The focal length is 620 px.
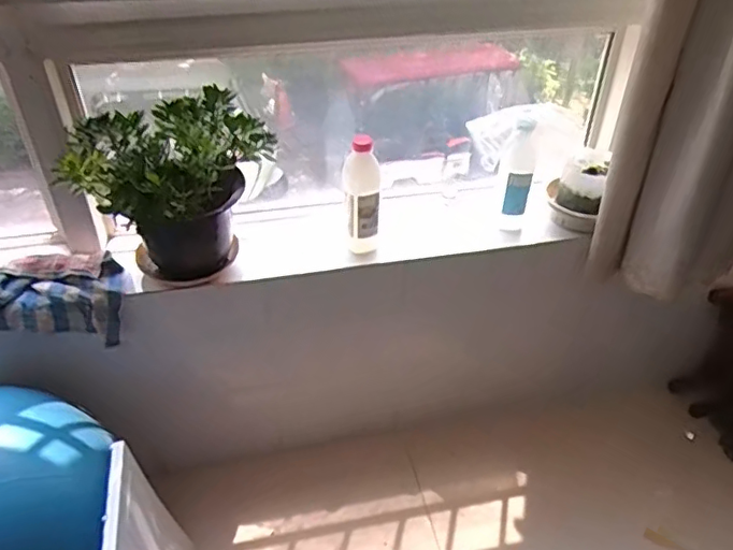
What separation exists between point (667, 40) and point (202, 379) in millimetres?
1194

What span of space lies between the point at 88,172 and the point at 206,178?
23.4 cm

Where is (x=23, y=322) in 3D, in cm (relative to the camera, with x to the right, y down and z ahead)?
(-66.4, 9.2, 119.0)

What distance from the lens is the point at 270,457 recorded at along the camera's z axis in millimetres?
1631

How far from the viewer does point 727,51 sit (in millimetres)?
1017

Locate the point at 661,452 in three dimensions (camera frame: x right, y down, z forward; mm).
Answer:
(758, 457, 1583)

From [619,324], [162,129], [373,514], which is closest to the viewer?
[162,129]

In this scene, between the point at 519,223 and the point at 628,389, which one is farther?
the point at 628,389

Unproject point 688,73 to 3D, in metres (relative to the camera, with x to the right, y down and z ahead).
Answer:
(0.571, -0.358, 1.093)

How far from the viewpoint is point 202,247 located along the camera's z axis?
1.169 meters

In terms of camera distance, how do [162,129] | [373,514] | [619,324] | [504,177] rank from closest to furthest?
[162,129], [504,177], [373,514], [619,324]

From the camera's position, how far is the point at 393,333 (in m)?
1.594

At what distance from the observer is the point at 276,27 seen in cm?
102.9

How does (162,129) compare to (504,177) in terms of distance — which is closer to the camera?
(162,129)

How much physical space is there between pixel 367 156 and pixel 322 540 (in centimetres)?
89.0

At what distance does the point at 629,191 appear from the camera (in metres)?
1.239

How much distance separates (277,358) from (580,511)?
81.2cm

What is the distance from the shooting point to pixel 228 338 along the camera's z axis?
142.4 centimetres

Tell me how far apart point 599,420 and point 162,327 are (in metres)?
1.151

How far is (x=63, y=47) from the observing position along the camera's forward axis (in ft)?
3.515

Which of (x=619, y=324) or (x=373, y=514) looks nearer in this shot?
(x=373, y=514)

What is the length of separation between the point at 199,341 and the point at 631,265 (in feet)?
3.160

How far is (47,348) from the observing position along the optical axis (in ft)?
4.093
